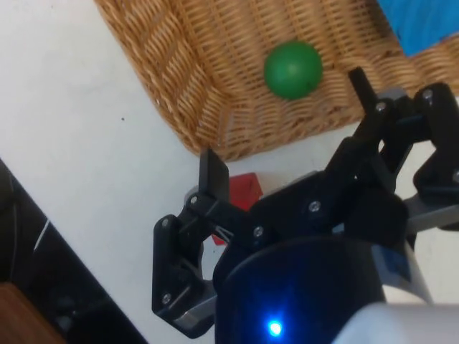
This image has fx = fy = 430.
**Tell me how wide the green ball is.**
1.7in

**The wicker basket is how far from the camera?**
14.0in

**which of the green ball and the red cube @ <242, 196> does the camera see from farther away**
the red cube

